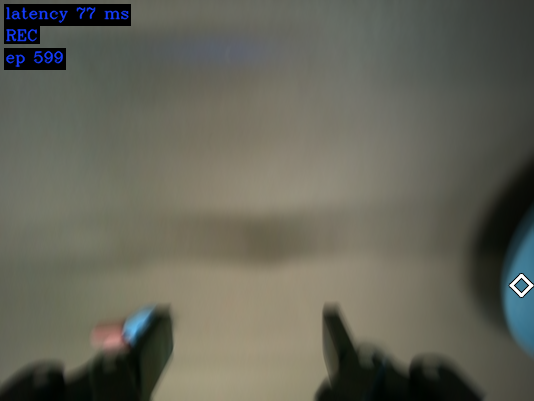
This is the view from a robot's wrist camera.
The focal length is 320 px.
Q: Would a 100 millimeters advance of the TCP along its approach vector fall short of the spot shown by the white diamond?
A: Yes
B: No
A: B
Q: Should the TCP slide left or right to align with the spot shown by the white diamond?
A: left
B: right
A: B
